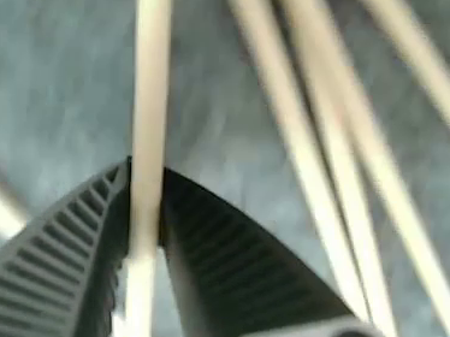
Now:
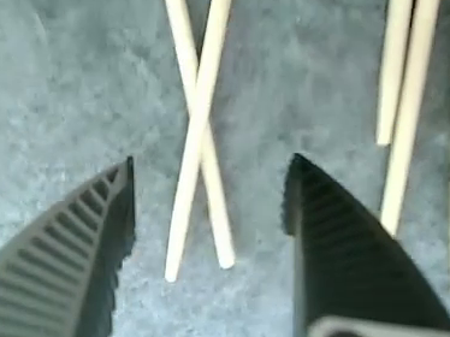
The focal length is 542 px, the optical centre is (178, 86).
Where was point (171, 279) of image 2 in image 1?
out of view
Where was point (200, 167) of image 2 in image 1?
out of view
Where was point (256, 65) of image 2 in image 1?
hidden
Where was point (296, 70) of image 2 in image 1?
hidden
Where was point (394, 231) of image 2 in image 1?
out of view
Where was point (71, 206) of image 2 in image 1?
on the gripper
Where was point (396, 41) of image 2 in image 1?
[339, 256]
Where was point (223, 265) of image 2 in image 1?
out of view
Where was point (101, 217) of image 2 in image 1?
on the gripper
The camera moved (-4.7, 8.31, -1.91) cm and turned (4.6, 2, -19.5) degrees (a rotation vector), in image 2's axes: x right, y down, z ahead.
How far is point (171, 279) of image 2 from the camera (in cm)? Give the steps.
Match in image 1: out of view, so can't triangulate
Estimated depth ~ 20.5 cm
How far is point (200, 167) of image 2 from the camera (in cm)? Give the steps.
Match in image 1: out of view, so can't triangulate
Estimated depth ~ 18.5 cm
